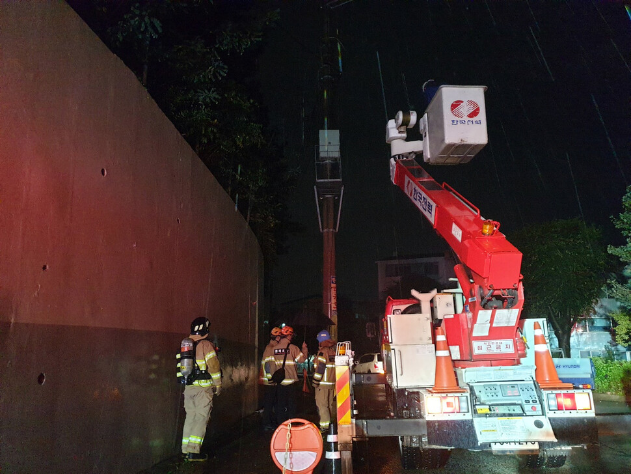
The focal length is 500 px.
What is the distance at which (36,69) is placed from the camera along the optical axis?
396 cm

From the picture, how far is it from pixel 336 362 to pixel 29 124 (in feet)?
13.1

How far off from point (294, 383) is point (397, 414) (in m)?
3.16

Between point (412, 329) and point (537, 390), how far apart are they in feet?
5.90

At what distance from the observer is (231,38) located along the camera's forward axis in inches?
320

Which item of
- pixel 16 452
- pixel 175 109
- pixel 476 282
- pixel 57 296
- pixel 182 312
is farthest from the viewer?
pixel 175 109

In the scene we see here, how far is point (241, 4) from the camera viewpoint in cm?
876

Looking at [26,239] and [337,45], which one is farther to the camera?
[337,45]

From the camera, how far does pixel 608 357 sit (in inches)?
811

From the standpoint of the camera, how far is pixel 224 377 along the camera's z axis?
29.2 ft

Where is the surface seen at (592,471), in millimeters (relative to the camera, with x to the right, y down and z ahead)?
(3360, 2832, 6105)

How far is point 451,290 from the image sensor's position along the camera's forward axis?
770 centimetres

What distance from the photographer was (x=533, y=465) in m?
6.40

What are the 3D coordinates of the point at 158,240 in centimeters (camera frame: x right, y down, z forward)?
(-200, 5, 642)

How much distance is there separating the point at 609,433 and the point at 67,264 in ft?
29.8

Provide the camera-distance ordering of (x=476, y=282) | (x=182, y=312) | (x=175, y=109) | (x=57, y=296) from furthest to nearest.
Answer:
(x=175, y=109)
(x=182, y=312)
(x=476, y=282)
(x=57, y=296)

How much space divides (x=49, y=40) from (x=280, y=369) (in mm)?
6627

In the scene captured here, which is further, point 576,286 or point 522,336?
point 576,286

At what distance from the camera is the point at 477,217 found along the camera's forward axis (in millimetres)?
6418

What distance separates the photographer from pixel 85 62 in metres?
4.69

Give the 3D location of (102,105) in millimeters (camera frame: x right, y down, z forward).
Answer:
(-2123, -1306, 5023)

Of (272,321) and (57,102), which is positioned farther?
(272,321)

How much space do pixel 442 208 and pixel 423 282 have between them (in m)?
28.1
